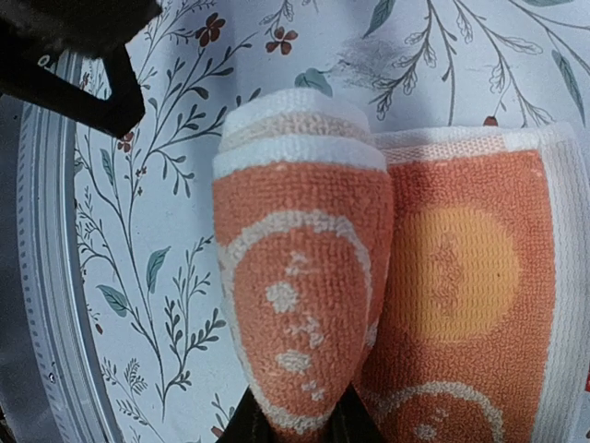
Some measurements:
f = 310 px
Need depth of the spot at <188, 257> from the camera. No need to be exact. 14 cm
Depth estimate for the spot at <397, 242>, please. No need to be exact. 9 cm
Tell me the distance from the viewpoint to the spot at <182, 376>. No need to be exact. 14 cm
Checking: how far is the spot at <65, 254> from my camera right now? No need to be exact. 19 cm
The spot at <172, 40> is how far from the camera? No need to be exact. 15 cm
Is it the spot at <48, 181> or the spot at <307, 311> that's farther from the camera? the spot at <48, 181>
